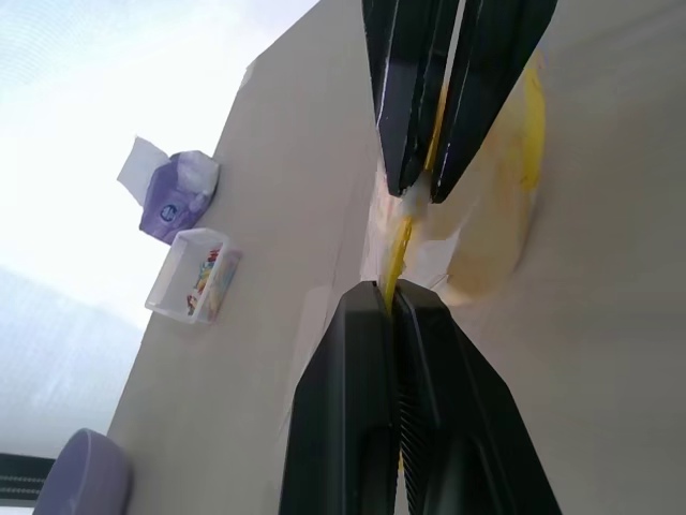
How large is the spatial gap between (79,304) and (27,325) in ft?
0.28

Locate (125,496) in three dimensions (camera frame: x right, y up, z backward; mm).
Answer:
(-218, -238, -416)

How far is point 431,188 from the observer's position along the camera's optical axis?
8.7 centimetres

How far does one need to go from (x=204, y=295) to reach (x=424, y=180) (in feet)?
1.23

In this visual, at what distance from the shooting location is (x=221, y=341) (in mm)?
399

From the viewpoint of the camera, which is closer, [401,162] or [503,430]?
[503,430]

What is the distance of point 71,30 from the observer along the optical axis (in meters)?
0.74

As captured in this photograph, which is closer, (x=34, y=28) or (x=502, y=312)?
(x=502, y=312)

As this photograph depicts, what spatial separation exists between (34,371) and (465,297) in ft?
2.66

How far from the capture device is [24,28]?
2.341 feet

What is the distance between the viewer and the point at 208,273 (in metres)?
0.48

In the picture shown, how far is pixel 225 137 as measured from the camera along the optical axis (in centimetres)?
69.3

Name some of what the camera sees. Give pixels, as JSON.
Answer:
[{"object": "bun", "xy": [515, 161]}, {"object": "bag", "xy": [504, 205]}]

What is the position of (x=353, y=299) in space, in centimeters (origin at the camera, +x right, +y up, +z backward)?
(0.2, -0.8, -8.0)

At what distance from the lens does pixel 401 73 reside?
78 mm

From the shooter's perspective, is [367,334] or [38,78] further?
[38,78]

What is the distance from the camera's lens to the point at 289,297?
0.34 meters

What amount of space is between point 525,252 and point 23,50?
89.5 cm
